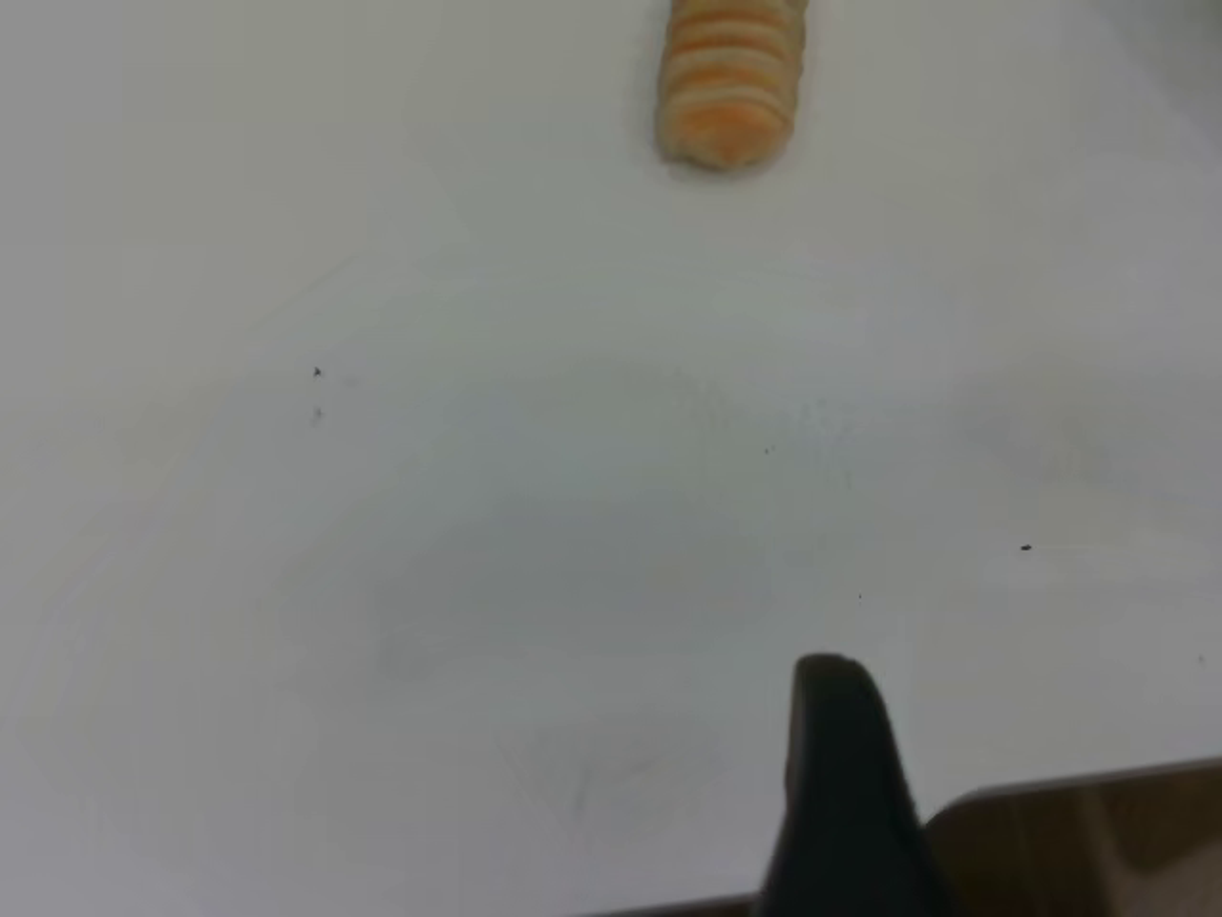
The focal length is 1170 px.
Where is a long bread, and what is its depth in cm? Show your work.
Position in the image: (726, 83)
Edges: (657, 78), (796, 88)
Size in the image = √((796 - 657)² + (88 - 78)²) = 139 px
True size ≈ 6.4 cm
Distance from the camera = focal length · true size / size in the image = 1170 · 6.4 / 139 = 53.9 cm
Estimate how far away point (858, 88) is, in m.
0.574
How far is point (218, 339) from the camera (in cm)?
50.8
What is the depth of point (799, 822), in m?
0.094
